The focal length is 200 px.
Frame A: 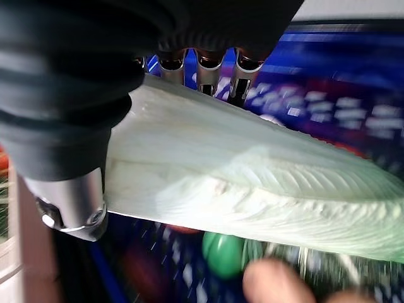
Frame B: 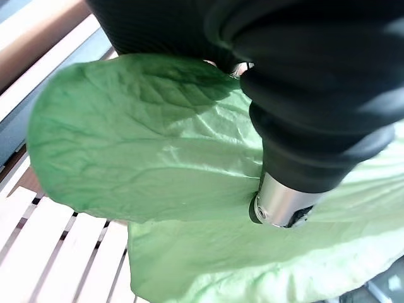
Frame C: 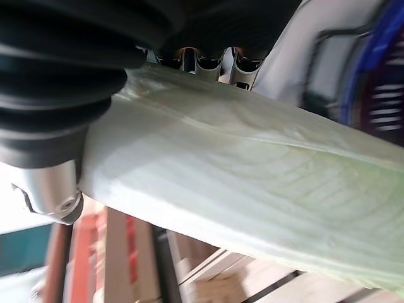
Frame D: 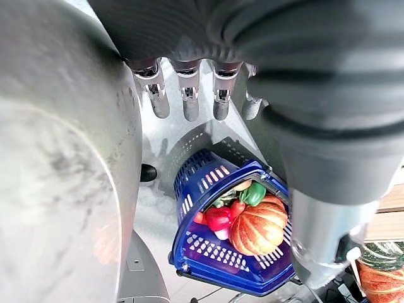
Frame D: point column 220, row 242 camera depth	64.3 cm.
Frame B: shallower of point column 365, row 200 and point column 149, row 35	Point column 149, row 35.
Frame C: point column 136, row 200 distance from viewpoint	9.8 cm.
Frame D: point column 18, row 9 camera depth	6.6 cm.
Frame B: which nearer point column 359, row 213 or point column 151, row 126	Point column 151, row 126.
